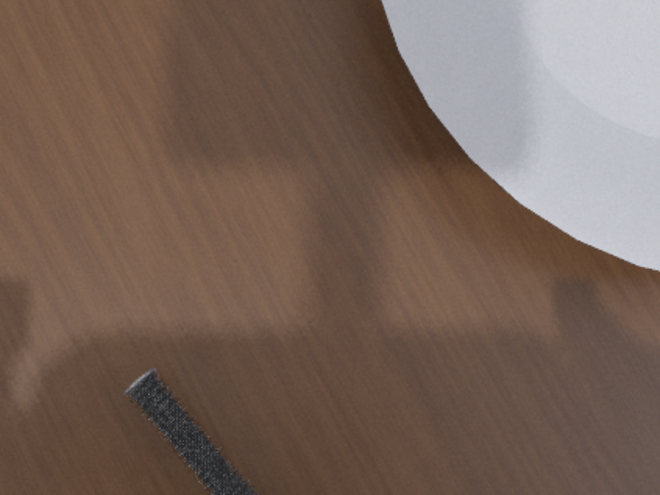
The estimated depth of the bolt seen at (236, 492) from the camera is 7.3 inches.
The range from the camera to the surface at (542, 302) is 8.2 inches.
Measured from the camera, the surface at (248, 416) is 7.8 inches away.
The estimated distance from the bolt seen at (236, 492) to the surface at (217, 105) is 3.1 inches.
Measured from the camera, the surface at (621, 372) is 8.1 inches away.
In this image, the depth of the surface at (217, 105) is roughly 8.2 inches.
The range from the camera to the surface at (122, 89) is 8.1 inches.
